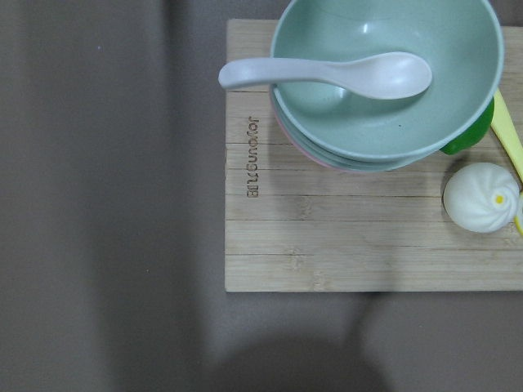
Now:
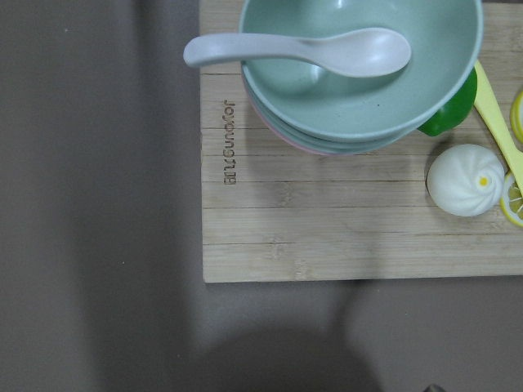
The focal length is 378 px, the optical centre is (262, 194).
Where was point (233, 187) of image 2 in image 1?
[255, 200]
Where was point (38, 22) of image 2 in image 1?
[73, 39]
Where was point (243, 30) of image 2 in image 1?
[274, 55]
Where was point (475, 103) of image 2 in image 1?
[491, 123]
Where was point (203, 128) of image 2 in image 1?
[228, 143]
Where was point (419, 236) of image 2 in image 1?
[435, 251]
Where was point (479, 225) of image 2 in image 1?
[493, 241]
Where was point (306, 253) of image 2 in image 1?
[325, 265]
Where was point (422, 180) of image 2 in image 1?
[438, 196]
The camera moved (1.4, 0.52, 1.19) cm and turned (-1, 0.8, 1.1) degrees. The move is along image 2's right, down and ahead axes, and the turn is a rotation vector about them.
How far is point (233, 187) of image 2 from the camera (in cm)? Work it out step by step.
Match in image 1: (255, 200)
Lens distortion: small
Corrected for the turn = (255, 200) rotated by (1, -0.8, -1.1) degrees = (250, 194)
Shift in x = 250 − 233 = 17 px
Pixels from centre = 250 − 262 = -12 px
Depth = (focal length × move right − pixels from centre × move ahead) ÷ shift = (378 × 1.4 − (-12) × 1.19) ÷ 17 = (529.2 − (-14.28)) ÷ 17 = 543.48 ÷ 17 = 32.0 cm
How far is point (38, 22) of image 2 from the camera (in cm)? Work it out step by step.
Match in image 1: (73, 39)
Lens distortion: small
Corrected for the turn = (73, 39) rotated by (1, -0.8, -1.1) degrees = (62, 34)
Shift in x = 62 − 38 = 24 px
Pixels from centre = 62 − 262 = -200 px
Depth = (focal length × move right − pixels from centre × move ahead) ÷ shift = (378 × 1.4 − (-200) × 1.19) ÷ 24 = (529.2 − (-238)) ÷ 24 = 767.2 ÷ 24 = 32.0 cm
